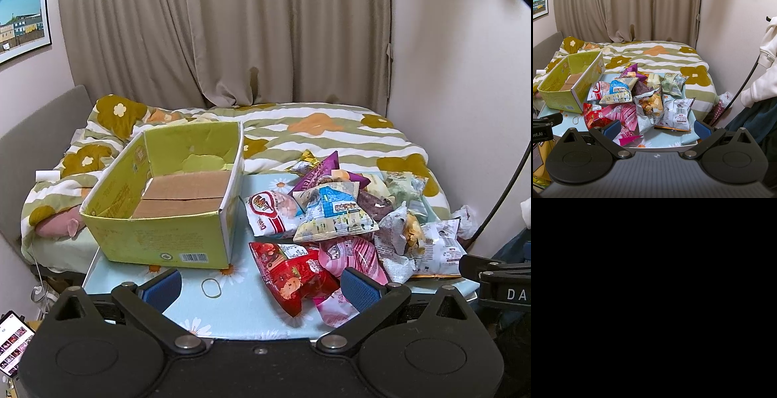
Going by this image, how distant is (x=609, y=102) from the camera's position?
0.328 m

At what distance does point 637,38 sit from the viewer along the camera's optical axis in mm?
1402

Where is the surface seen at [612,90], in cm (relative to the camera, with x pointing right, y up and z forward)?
(-13.3, 1.4, 32.5)

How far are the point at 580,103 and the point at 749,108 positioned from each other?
593 millimetres

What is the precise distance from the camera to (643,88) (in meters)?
0.385

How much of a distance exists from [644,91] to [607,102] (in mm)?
128

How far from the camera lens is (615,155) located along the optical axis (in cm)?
5.5

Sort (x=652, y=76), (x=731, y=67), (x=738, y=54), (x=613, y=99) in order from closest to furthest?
(x=613, y=99) → (x=652, y=76) → (x=738, y=54) → (x=731, y=67)

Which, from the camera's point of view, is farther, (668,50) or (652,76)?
(668,50)

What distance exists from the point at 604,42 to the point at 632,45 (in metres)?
0.540

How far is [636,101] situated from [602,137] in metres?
0.210

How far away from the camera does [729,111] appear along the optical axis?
2.726 ft

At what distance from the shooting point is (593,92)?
36.7cm

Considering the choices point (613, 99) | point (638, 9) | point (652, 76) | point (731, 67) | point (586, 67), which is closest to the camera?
point (613, 99)

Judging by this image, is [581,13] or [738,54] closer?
[738,54]

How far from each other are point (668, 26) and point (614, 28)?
0.724m

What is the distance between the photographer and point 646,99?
0.303 m

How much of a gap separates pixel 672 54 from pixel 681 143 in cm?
97.7

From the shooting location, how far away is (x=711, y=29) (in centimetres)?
97.8

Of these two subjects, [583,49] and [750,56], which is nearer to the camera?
[750,56]

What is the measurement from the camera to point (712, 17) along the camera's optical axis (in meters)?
0.888

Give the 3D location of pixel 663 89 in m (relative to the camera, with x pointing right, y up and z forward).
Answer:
(0.028, 0.022, 0.457)

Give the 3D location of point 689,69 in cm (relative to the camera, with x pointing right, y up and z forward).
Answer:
(28.1, 21.6, 90.8)
